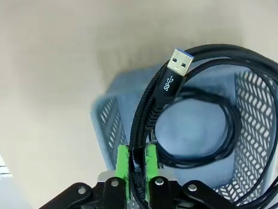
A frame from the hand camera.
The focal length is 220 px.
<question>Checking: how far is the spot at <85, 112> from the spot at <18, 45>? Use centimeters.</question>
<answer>Roughly 16.0 centimeters.</answer>
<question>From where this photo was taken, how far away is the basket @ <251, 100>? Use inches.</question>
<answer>Roughly 11.6 inches.</answer>
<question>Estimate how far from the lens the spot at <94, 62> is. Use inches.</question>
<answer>Roughly 12.9 inches.</answer>
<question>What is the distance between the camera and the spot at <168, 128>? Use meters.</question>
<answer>Roughly 0.372 meters.</answer>
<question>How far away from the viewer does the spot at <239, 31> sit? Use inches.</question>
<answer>Roughly 12.3 inches.</answer>
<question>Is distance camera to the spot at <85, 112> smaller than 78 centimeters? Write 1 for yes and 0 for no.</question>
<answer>1</answer>
